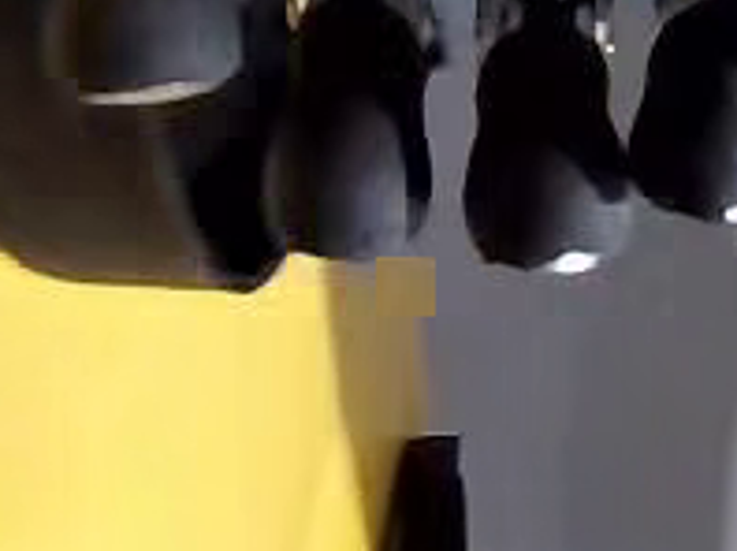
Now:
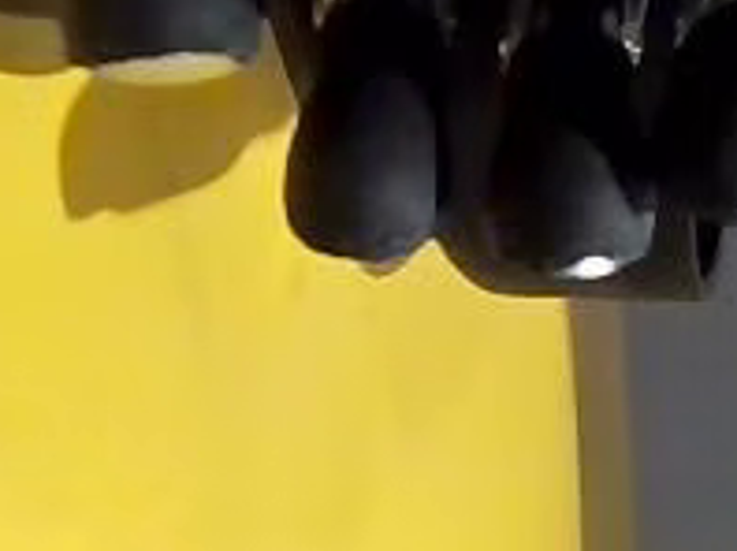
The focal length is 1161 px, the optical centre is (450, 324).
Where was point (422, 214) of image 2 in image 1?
on the gripper
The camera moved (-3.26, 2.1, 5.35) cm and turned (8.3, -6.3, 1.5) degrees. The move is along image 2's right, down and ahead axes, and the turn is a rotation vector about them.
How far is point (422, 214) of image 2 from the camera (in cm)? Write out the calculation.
Same point in image 1: it moves with the camera, so can't triangulate
Depth ≈ 11.0 cm
